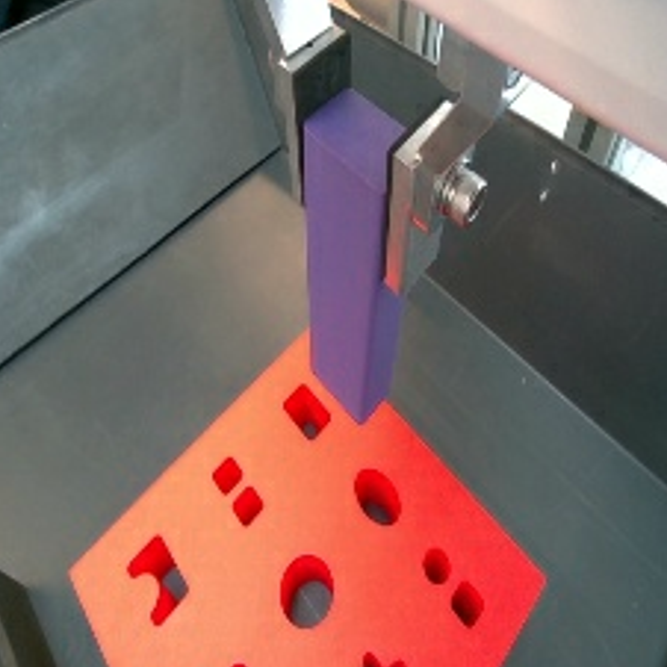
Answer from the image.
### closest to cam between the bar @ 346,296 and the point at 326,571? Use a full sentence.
Of the bar @ 346,296 and the point at 326,571, the one in front from the camera's view is the bar @ 346,296.

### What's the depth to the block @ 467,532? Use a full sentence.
The distance between the lens and the block @ 467,532 is 0.320 metres.

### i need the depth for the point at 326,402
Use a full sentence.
Looking through the camera, the point at 326,402 is about 0.370 metres away.

